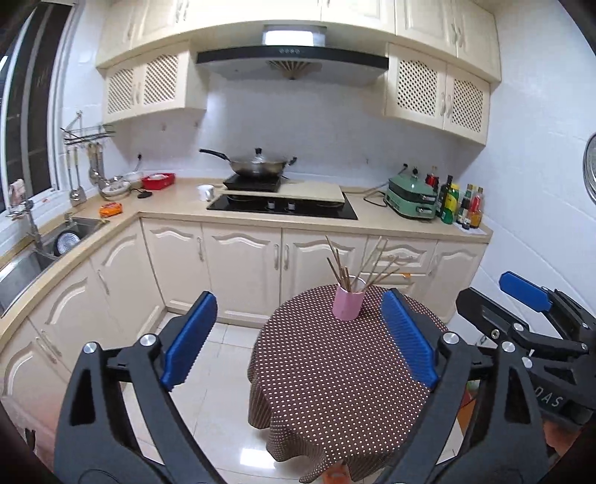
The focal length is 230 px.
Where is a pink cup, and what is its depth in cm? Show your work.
Location: (348, 305)
Edge pixels: (335, 294), (362, 302)
Span in pixels = sqrt((362 - 335)^2 + (302 - 294)^2) = 28 px
Physical span ≈ 7.7 cm
Distance = focal length * physical span / span in pixels = 230 * 7.7 / 28 = 63.2 cm
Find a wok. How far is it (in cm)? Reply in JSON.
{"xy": [256, 165], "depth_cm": 112.2}
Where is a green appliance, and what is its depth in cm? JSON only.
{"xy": [411, 197], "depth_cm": 110.4}
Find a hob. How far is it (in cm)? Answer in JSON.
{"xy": [283, 204], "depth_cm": 113.0}
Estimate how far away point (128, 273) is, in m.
0.948
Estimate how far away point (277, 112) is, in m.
1.333
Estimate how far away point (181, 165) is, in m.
1.486
